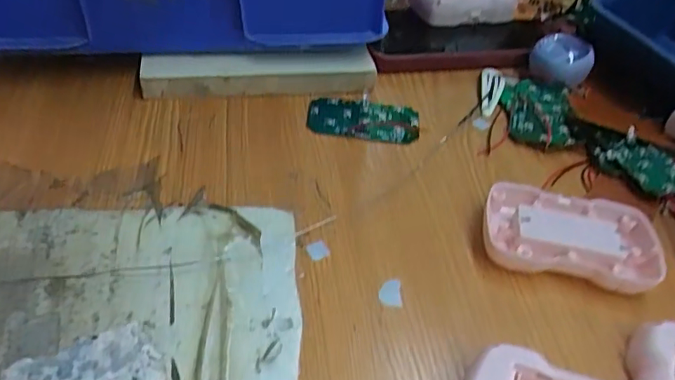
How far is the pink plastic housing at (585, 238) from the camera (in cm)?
28.4
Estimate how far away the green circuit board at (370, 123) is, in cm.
35.4
